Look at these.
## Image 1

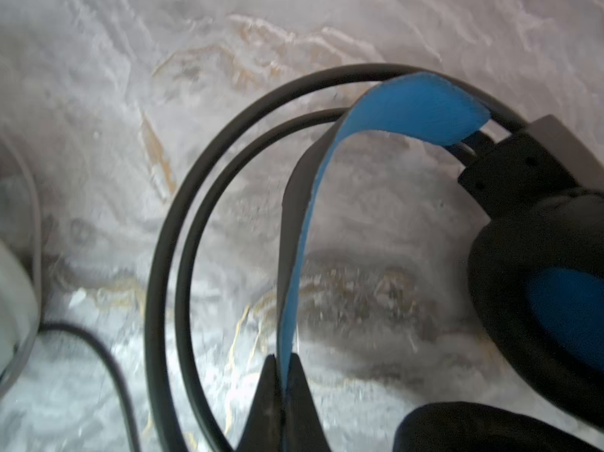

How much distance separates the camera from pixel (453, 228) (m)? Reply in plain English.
The distance between the camera and pixel (453, 228) comes out to 0.162 meters.

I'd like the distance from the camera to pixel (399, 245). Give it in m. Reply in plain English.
Pixel (399, 245) appears at a camera distance of 0.160 meters.

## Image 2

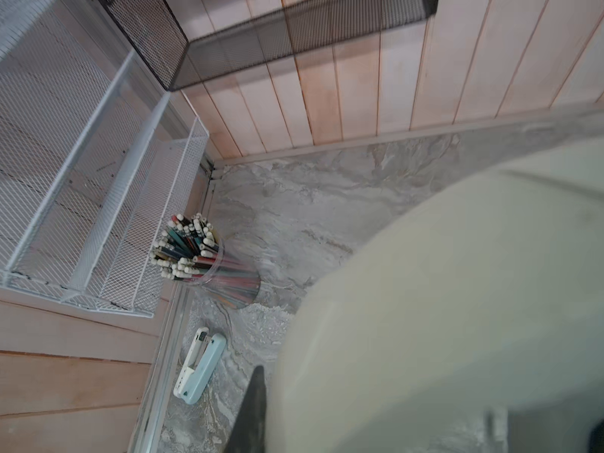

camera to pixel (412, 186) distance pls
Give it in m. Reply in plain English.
In this image, the depth of pixel (412, 186) is roughly 0.480 meters.

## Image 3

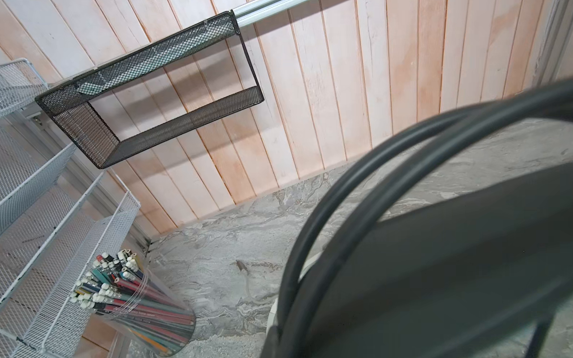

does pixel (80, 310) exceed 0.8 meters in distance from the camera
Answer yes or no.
no

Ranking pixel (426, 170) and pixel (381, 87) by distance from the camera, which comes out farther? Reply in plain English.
Of pixel (426, 170) and pixel (381, 87), the more remote from the camera is pixel (381, 87).

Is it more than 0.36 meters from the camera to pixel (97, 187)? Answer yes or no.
yes

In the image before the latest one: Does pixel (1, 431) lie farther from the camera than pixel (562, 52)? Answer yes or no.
no

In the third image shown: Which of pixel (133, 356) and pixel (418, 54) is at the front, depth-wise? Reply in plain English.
Of pixel (133, 356) and pixel (418, 54), nearest the camera position is pixel (133, 356).

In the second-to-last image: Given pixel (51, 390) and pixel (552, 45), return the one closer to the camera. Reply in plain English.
Checking pixel (51, 390) against pixel (552, 45), the one with less depth is pixel (51, 390).

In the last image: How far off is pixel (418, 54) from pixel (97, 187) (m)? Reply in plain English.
From pixel (97, 187) to pixel (418, 54) it is 0.838 meters.

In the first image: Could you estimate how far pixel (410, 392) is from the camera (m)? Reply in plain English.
The image puts pixel (410, 392) at a depth of 0.164 meters.

